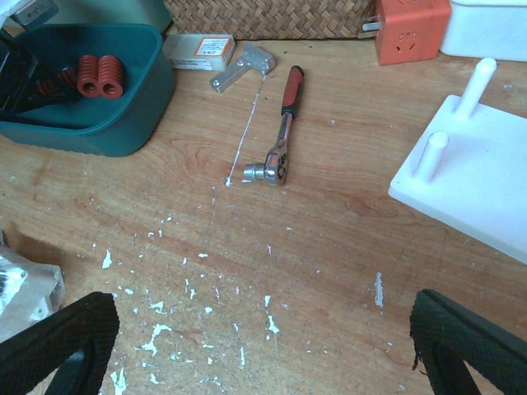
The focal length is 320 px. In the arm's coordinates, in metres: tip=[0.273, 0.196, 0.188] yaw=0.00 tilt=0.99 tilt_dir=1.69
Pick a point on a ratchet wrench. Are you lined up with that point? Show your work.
Ratchet wrench: at (291, 92)
Where the gripper would land, going straight down: (306, 347)
Offset right in the picture ≈ 0.002 m
Offset up in the picture ≈ 0.245 m
Picture right, in the arm's axes = (cos(yaw), sin(yaw)) = (cos(0.00), sin(0.00)) = (1.000, 0.000)
Picture up, in the arm's axes = (-sin(yaw), cos(yaw)) = (0.000, 1.000)
Move = offset right · picture right + offset up · picture up = 0.002 · (1.000, 0.000) + 0.245 · (0.000, 1.000) = (0.002, 0.245) m
New position = tip + move = (0.273, 0.196) + (0.002, 0.245) = (0.275, 0.441) m
Distance to move = √(0.002² + 0.245²) = 0.245 m
Lined up (within 0.02 m)? 0.245 ≥ 0.02, so no
